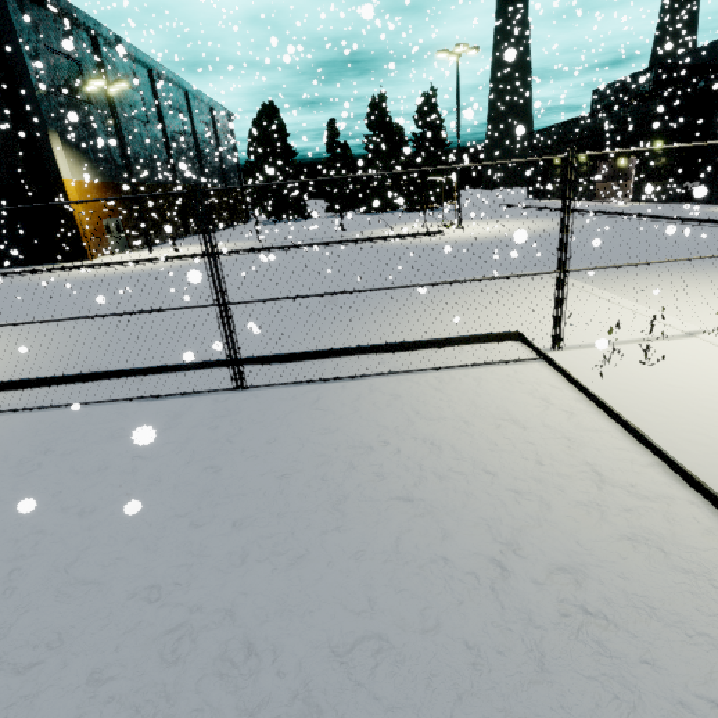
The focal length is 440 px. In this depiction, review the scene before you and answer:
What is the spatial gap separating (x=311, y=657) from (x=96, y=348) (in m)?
9.17

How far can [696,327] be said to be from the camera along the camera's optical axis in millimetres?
7388

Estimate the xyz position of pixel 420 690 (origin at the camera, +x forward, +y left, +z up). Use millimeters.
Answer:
(2600, -378, -2012)

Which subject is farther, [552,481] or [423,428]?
[423,428]

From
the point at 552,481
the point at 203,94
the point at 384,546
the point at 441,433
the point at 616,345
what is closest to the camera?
the point at 384,546

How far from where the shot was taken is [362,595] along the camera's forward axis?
10.8 feet

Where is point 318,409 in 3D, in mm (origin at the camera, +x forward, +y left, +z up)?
(6319, 568, -732)

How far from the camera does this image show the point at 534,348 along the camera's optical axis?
24.8 feet

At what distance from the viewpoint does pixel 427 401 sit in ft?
20.4

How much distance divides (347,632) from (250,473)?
2.35 m

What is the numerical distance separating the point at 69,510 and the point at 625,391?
21.7 ft

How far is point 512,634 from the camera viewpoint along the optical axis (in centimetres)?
285

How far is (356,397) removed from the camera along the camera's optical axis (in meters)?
6.58

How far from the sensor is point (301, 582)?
3.45 metres

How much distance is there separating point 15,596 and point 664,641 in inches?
190

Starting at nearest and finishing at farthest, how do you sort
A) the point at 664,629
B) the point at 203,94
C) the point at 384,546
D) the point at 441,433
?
the point at 664,629, the point at 384,546, the point at 441,433, the point at 203,94

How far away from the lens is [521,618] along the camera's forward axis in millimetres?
2943

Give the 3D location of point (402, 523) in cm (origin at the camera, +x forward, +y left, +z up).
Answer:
(394, -40, -149)

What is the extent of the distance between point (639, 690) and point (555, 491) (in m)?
1.82

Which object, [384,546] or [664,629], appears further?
[384,546]

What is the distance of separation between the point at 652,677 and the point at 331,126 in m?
62.3

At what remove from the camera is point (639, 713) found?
92.3 inches

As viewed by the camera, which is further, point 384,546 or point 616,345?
point 616,345
